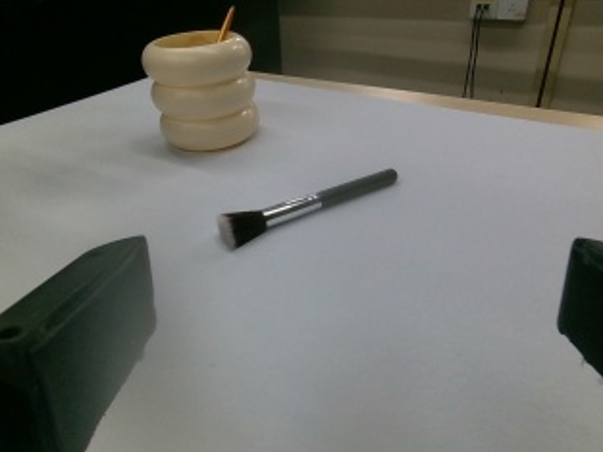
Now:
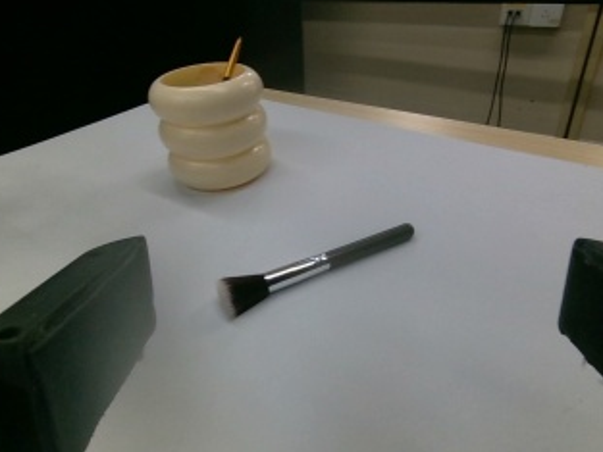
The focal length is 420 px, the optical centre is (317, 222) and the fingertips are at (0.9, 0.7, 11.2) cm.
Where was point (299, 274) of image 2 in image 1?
[294, 210]
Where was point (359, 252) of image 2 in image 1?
[348, 194]
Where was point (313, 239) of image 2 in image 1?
[303, 184]
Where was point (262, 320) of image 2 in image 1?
[261, 250]
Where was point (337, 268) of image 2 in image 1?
[328, 207]
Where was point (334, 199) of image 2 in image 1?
[321, 154]
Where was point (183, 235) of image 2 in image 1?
[179, 189]
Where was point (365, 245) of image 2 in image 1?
[353, 187]
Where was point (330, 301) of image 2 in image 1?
[323, 232]
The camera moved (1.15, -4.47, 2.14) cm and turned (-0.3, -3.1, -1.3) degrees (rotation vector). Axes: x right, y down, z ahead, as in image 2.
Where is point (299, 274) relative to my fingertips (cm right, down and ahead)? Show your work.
In image 1: (294, 210)
Lens distortion: small
Without the rotation = (294, 210) rotated by (0.3, 3.1, 1.3) degrees = (317, 208)
Shift in y = 208 − 274 = -66 px
Pixels from centre = 208 − 222 = -14 px
Depth = (focal length × move down − pixels from centre × move ahead) / shift = (420 × (-4.47) − (-14) × 2.14) / (-66) = (-1877.4 − (-29.96)) / (-66) = -1847.44 / (-66) = 28.0 cm
Right of the camera = (x − centre x) × depth / focal length = (299 − 317) × 28.0 / 420 = -1.2 cm
Down from the camera = (y − centre y) × depth / focal length = (274 − 222) × 28.0 / 420 = 3.5 cm
Offset = (right, down, depth) − fingertips = (-1.2, 3.5, 28.0) − (0.9, 0.7, 11.2) = (-2.1, 2.8, 16.8) cm
Between the fingers? no
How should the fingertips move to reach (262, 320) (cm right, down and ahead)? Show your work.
In image 1: (261, 250)
Lens distortion: small
Without the rotation = (261, 250) rotated by (0.3, 3.1, 1.3) degrees = (283, 247)
Shift in y = 247 − 320 = -73 px
Pixels from centre = 247 − 222 = 25 px
Depth = (focal length × move down − pixels from centre × move ahead) / shift = (420 × (-4.47) − 25 × 2.14) / (-73) = (-1877.4 − 53.5) / (-73) = -1930.9 / (-73) = 26.5 cm
Right of the camera = (x − centre x) × depth / focal length = (262 − 317) × 26.5 / 420 = -3.5 cm
Down from the camera = (y − centre y) × depth / focal length = (320 − 222) × 26.5 / 420 = 6.2 cm
Offset = (right, down, depth) − fingertips = (-3.5, 6.2, 26.5) − (0.9, 0.7, 11.2) = (-4.4, 5.5, 15.3) cm
Between the fingers? no
